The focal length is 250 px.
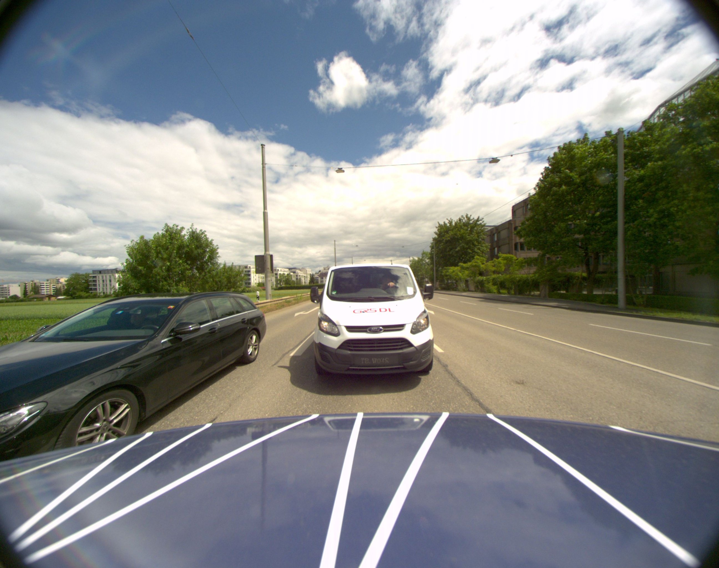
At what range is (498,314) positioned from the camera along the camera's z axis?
1272cm

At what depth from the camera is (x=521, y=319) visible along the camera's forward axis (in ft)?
36.3

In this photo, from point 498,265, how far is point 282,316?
84.3ft

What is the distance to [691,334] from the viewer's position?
25.2ft

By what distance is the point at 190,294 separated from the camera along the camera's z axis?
8992 mm

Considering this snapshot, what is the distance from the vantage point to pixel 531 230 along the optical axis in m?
20.9

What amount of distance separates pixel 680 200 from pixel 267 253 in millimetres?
21317

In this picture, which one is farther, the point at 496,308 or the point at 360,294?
the point at 496,308

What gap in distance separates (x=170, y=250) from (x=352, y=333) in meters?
7.08

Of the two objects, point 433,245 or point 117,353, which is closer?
point 117,353

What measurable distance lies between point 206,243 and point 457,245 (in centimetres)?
4500

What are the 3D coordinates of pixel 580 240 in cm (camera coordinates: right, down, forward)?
(1549, -331, 1783)

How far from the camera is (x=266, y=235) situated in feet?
53.6

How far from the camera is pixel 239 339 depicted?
15.6 ft

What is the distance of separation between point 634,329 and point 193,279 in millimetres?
15534

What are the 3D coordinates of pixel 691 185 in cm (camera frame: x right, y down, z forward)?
(1524, -466, 1165)

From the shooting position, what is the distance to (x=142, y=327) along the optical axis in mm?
3933

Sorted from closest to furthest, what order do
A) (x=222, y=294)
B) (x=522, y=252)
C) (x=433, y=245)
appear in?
(x=222, y=294) < (x=522, y=252) < (x=433, y=245)

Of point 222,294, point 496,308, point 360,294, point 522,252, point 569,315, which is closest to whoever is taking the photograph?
point 360,294

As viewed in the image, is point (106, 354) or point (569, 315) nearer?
point (106, 354)

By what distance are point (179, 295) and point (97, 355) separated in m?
6.15

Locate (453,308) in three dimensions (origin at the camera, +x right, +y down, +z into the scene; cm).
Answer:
(582, 138, 1586)

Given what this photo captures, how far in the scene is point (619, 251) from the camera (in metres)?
14.0
